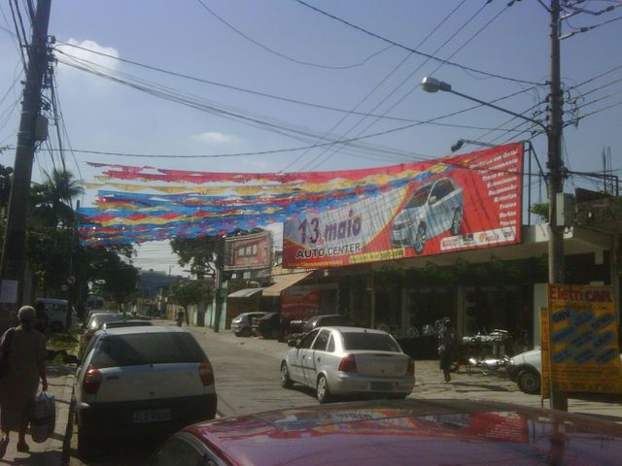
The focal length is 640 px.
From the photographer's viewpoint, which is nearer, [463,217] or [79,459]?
[79,459]

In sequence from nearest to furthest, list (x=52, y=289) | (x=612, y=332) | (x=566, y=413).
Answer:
(x=566, y=413), (x=612, y=332), (x=52, y=289)

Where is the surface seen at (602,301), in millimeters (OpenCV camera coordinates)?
(5186, 1221, 11484)

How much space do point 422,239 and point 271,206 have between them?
16.2 feet

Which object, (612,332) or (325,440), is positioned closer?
(325,440)

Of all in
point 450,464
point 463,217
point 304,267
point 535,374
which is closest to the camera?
point 450,464

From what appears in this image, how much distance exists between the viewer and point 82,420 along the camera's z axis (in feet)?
25.4

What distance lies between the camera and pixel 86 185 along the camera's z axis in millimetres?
17453

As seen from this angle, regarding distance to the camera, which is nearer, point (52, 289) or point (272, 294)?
point (272, 294)

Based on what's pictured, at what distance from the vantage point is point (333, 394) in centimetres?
1268

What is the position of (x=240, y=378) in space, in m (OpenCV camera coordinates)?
(-1.91, 3.94, 17.50)

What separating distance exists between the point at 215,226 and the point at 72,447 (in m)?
14.2

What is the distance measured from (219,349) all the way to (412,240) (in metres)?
11.9

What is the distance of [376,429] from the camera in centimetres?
253

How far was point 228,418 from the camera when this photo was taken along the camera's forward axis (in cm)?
317

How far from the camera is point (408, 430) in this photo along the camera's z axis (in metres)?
2.50

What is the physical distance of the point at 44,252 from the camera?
3759 cm

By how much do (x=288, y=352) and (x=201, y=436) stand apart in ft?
42.7

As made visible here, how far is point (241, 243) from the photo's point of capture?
43.6 metres

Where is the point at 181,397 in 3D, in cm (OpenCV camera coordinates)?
(-163, 206, 808)

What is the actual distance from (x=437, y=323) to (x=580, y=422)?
801 inches

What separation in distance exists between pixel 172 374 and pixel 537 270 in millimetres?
14522

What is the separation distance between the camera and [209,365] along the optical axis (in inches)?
334
